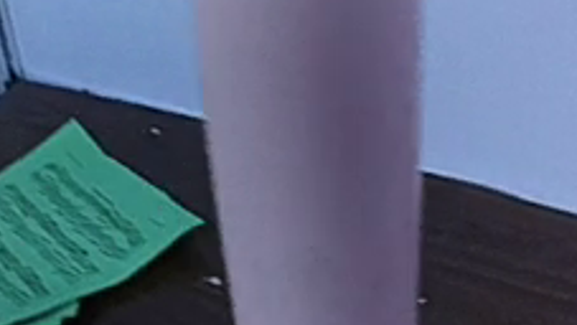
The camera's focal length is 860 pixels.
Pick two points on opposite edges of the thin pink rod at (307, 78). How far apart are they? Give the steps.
Real span: about 1.8 cm
Endpoints: (203, 82), (417, 75)
Span in the image = sqrt((417 - 203)^2 + (82 - 75)^2) = 214 px
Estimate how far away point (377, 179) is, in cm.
7.5
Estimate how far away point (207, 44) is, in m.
0.069
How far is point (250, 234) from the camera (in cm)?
7.9
